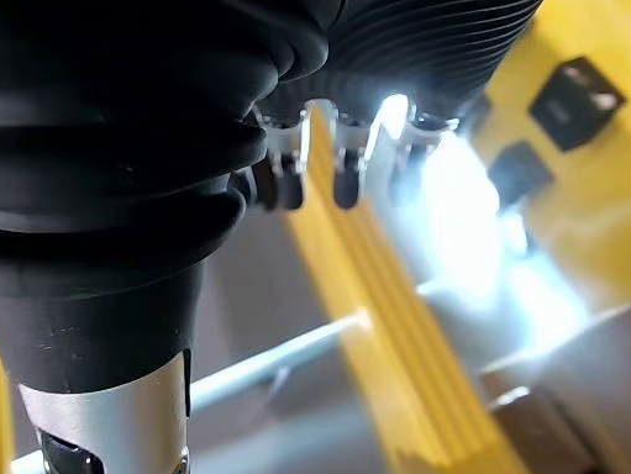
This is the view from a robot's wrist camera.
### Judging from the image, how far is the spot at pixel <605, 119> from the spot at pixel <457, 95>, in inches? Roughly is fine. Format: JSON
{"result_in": 26}

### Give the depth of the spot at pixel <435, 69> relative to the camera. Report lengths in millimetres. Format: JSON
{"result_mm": 91}

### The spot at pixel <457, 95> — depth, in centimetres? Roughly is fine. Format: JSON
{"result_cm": 10}

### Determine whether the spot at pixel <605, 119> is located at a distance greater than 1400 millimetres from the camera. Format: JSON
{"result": false}

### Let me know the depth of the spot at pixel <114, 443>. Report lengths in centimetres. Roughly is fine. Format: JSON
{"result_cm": 8}

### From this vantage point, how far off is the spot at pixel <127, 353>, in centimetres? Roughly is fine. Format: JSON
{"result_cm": 7}

